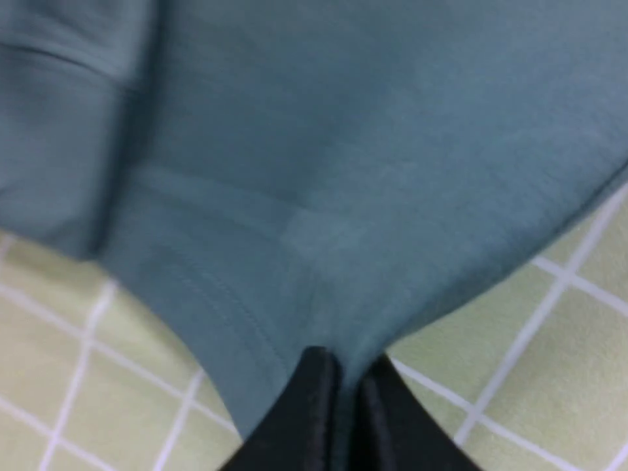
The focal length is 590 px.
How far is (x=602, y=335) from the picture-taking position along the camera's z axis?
0.17m

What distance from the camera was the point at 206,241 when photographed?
7.39 inches

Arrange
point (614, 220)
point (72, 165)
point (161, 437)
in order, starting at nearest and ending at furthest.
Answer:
point (614, 220), point (72, 165), point (161, 437)

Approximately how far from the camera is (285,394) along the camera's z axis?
0.10m

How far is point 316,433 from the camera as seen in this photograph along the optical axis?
0.272 ft

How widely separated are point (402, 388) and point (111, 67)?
130mm

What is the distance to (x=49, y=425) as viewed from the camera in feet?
0.76

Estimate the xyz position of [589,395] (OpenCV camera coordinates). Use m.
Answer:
(0.081, 0.047, 0.173)

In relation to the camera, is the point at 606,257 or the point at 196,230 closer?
the point at 606,257

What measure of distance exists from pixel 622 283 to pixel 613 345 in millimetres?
19

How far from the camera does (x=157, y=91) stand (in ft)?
0.58

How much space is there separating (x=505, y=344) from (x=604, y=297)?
3.0cm

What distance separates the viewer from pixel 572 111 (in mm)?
146

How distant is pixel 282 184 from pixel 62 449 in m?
0.14

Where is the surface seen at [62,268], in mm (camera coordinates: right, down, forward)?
(-87, 12, 209)

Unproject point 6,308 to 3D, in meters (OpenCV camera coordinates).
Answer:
(-0.113, 0.027, 0.221)

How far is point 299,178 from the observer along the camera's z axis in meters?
0.17

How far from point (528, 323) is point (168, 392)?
0.12 meters

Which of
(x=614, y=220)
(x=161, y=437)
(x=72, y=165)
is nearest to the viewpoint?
(x=614, y=220)

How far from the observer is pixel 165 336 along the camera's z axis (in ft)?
0.67

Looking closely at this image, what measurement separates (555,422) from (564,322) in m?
0.03

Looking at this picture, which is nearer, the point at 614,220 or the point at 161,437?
the point at 614,220

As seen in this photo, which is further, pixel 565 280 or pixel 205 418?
pixel 205 418
